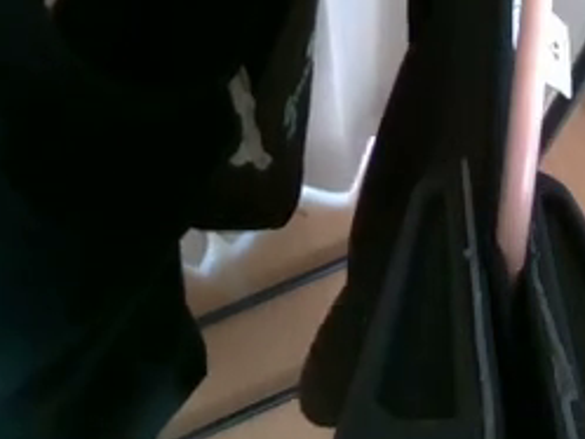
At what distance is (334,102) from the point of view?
101.2cm

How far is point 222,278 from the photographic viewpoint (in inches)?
51.93

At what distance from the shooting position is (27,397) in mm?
329

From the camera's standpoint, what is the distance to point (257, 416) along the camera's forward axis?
4.083 feet

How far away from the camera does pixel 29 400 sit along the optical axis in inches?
13.11

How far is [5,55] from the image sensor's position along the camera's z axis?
238mm

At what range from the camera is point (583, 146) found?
4.431 feet
